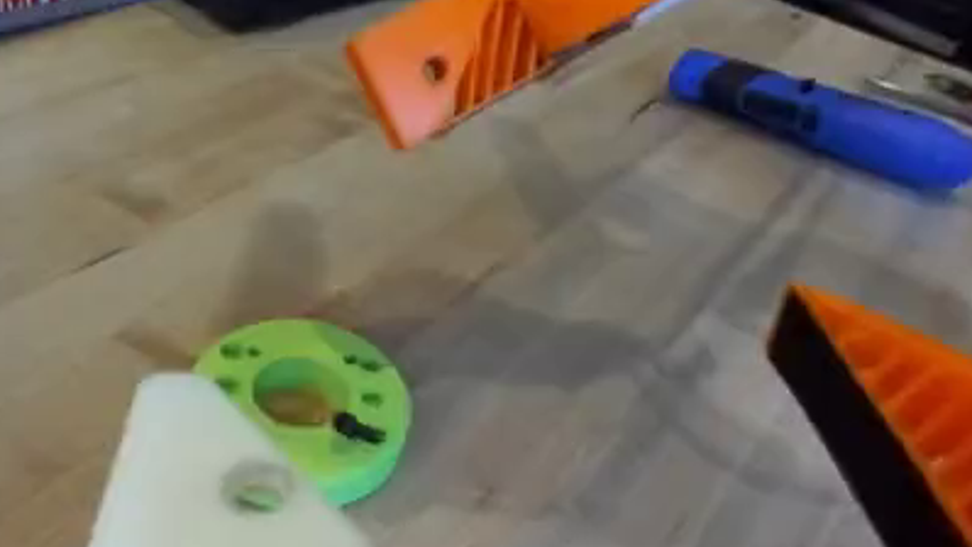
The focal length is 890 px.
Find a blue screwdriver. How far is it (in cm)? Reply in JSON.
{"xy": [816, 115], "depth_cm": 60.4}
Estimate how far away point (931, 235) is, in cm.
56.0
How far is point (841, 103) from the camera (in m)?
0.602
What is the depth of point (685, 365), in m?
0.429
